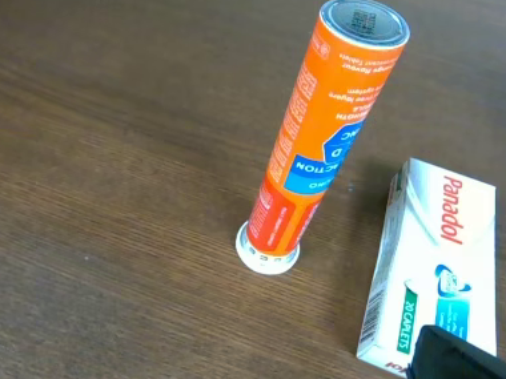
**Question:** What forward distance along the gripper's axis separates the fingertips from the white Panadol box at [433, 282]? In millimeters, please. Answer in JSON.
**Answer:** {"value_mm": 97}

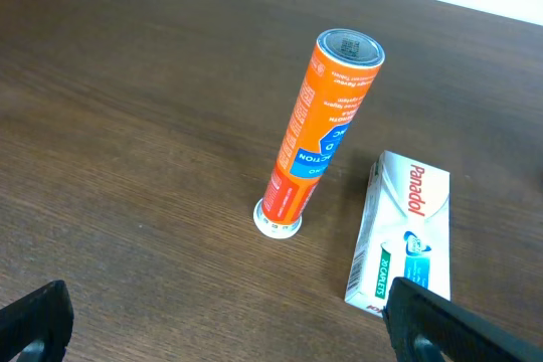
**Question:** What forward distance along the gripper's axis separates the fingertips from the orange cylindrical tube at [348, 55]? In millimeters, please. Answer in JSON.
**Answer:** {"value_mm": 68}

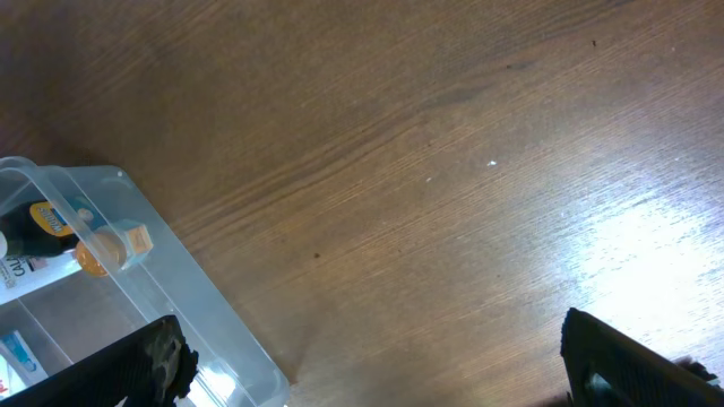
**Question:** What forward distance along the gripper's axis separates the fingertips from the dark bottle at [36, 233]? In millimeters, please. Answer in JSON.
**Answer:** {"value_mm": 193}

